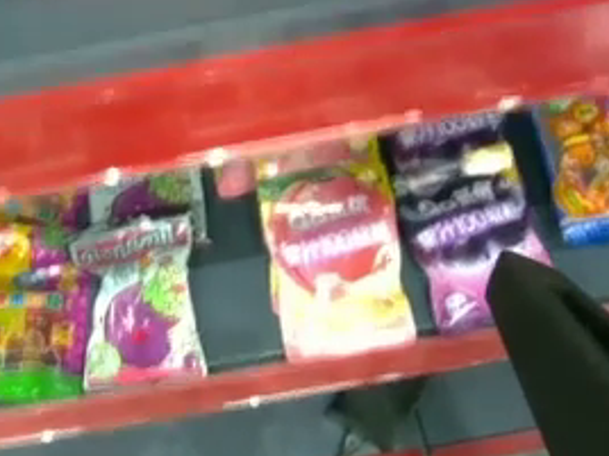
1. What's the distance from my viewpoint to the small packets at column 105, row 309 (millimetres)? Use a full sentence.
Looking through the camera, the small packets at column 105, row 309 is about 627 millimetres away.
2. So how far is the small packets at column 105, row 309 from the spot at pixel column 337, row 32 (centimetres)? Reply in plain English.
Straight-line distance, the small packets at column 105, row 309 to the spot at pixel column 337, row 32: 41.9 centimetres.
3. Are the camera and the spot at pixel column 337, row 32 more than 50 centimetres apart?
No
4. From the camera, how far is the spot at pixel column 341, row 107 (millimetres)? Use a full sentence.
Relative to the camera, the spot at pixel column 341, row 107 sits at a depth of 289 millimetres.
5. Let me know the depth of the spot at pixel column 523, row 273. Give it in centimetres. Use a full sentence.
The camera is separated from the spot at pixel column 523, row 273 by 12.9 centimetres.
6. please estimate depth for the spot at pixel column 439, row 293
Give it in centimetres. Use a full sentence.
The spot at pixel column 439, row 293 is at a depth of 67.6 centimetres.
